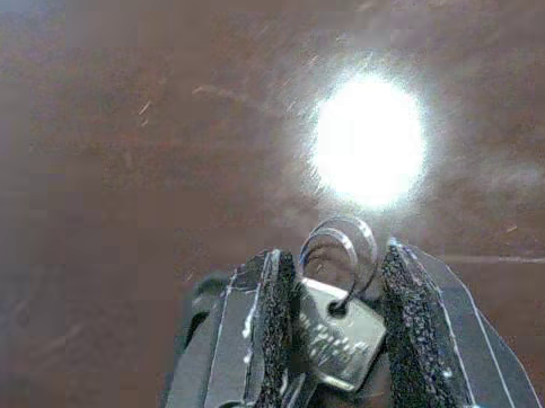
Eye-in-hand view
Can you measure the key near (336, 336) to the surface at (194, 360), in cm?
4.6 centimeters
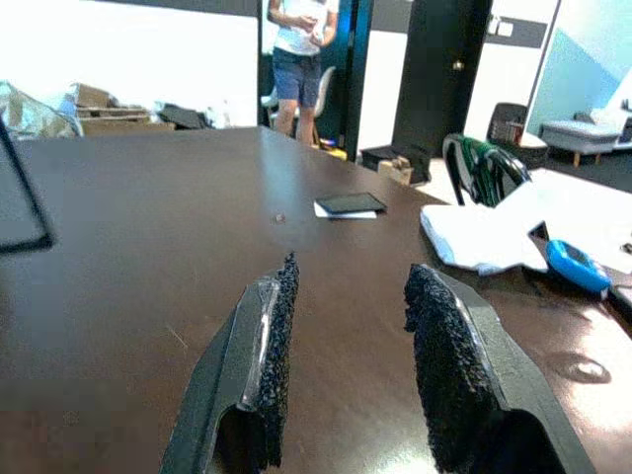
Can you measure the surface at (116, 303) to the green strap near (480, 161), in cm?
74.6 centimeters
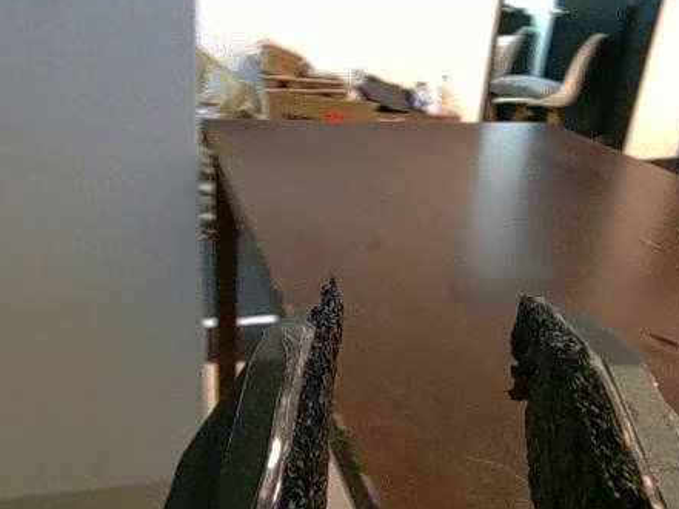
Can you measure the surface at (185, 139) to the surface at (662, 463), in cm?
84.0 centimeters
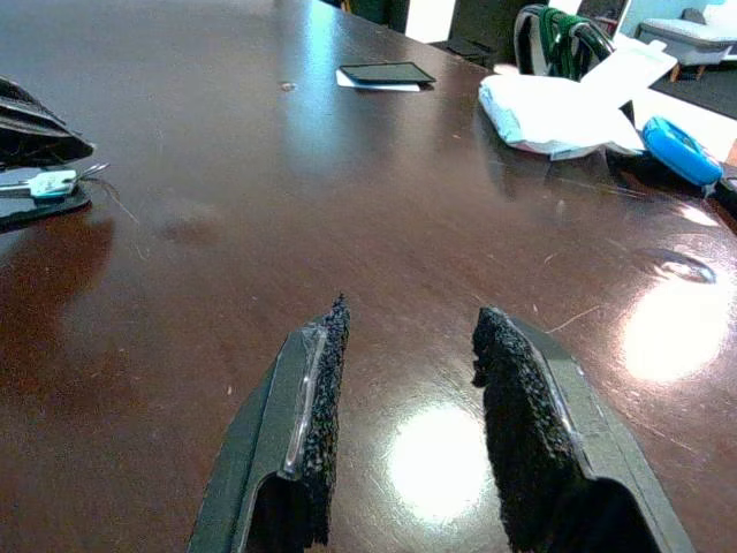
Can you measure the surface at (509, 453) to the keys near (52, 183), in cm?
26.3 centimeters
